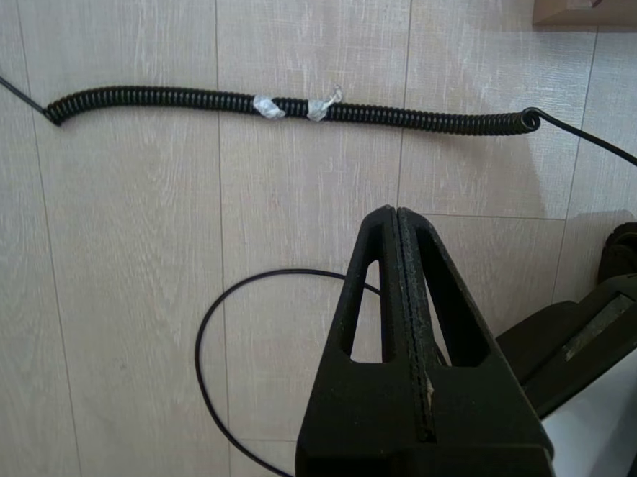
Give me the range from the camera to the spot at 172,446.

637 millimetres

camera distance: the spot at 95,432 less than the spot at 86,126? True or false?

false

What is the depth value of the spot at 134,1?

500 millimetres

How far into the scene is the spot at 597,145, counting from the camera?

499 millimetres

